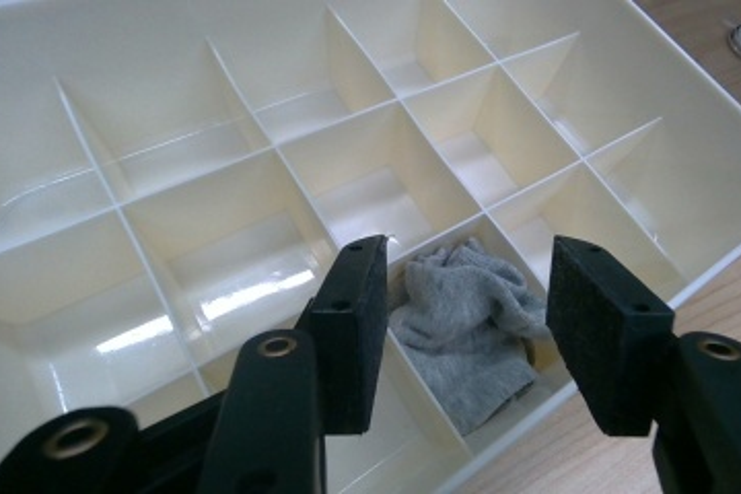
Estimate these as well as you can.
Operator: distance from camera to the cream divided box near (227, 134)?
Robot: Depth: 22.4 cm.
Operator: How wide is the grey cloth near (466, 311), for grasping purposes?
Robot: Somewhere near 4.9 cm.
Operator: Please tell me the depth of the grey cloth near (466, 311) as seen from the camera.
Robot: Looks like 15.9 cm.
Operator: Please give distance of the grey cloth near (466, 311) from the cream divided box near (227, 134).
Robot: roughly 15.3 cm
